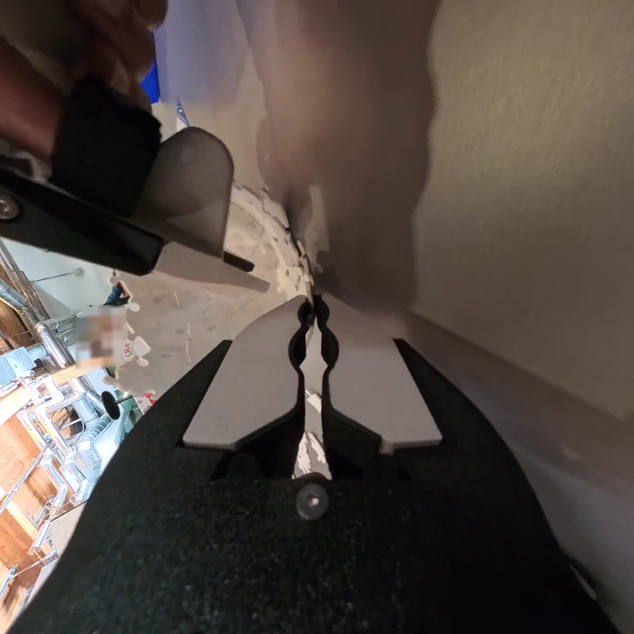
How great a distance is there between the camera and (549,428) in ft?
0.257

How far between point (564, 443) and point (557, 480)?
0.016 metres

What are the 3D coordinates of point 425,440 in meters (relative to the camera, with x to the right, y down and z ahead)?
(0.026, 0.029, 0.063)

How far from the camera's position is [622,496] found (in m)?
0.069

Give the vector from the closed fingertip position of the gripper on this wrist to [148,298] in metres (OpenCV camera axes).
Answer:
(-0.109, -0.002, 0.031)

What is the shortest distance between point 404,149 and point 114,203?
0.092m

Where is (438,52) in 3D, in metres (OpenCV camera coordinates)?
(0.030, -0.066, 0.066)

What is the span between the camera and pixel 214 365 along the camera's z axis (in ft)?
0.277

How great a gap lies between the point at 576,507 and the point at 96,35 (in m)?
0.213

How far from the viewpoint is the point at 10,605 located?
2825mm

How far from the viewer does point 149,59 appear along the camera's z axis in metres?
0.103

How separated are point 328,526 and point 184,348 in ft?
0.512

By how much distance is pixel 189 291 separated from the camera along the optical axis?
18.0 cm

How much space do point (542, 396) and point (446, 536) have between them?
5.5cm

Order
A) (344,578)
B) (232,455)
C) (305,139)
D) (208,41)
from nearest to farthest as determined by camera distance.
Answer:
(344,578), (232,455), (305,139), (208,41)

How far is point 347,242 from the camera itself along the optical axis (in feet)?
0.406

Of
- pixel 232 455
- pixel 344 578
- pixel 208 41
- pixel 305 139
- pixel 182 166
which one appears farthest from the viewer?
pixel 208 41

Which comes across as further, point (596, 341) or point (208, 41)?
point (208, 41)

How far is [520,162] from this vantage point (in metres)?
0.061

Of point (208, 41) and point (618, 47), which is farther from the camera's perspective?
point (208, 41)

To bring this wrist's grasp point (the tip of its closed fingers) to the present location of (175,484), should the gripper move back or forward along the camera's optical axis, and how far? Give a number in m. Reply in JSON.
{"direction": "back", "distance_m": 0.088}

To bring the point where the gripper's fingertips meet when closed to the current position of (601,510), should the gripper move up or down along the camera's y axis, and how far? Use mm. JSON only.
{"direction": "down", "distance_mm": 64}

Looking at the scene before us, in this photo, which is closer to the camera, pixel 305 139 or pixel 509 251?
pixel 509 251

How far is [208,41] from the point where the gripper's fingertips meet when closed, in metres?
0.172

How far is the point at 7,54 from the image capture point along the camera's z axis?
0.210 ft

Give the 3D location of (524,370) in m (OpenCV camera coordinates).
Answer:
(0.061, 0.016, 0.078)

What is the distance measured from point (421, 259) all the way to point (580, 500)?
8.7 cm
